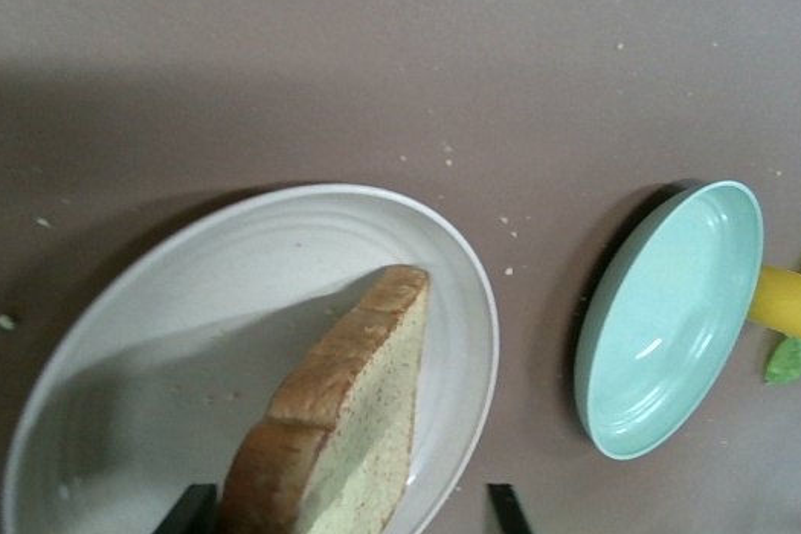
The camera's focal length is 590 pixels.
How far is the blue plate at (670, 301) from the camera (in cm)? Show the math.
True size ~ 19.3 cm
Opposite edges: (602, 453), (727, 181)
Size in pixels = sqrt((727 - 602)**2 + (453 - 181)**2) = 299 px
Distance from the camera = focal length * true size / size in pixels = 590 * 19.3 / 299 = 38.1 cm
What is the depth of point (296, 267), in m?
0.220
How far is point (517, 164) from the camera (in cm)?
28.3
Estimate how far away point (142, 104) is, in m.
0.176
